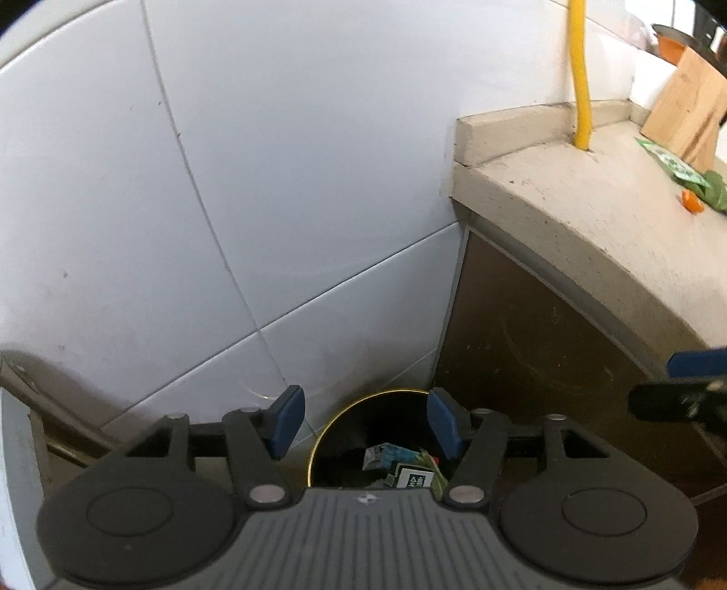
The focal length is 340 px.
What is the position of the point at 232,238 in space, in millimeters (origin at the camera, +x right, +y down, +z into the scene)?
(-79, -45, 188)

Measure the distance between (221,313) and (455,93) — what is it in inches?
9.32

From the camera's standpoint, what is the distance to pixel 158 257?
0.535 ft

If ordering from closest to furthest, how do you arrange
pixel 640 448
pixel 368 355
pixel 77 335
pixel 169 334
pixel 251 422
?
pixel 251 422
pixel 77 335
pixel 169 334
pixel 640 448
pixel 368 355

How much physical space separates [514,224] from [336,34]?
0.628 ft

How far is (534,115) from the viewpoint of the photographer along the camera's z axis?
0.260 m

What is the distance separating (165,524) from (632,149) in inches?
22.14

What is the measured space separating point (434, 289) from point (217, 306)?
246 millimetres

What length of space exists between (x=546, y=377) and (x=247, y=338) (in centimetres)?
30.3

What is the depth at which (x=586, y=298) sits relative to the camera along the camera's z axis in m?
0.233

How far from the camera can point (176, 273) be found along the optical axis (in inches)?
6.97

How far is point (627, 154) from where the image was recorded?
0.998ft

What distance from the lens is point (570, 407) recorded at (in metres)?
0.312

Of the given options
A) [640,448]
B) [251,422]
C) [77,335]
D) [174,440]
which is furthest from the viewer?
[640,448]

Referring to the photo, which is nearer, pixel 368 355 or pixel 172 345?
pixel 172 345

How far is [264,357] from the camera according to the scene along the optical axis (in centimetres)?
27.7

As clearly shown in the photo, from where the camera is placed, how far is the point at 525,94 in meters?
0.252

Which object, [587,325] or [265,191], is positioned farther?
[587,325]

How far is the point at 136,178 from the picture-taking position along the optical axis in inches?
5.03

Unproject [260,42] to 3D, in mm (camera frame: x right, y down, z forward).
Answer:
(-51, -131, 119)

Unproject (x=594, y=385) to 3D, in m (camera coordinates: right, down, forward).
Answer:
(0.220, 0.070, 0.266)

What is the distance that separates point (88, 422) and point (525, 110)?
0.469 metres

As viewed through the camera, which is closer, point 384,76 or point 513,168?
point 384,76
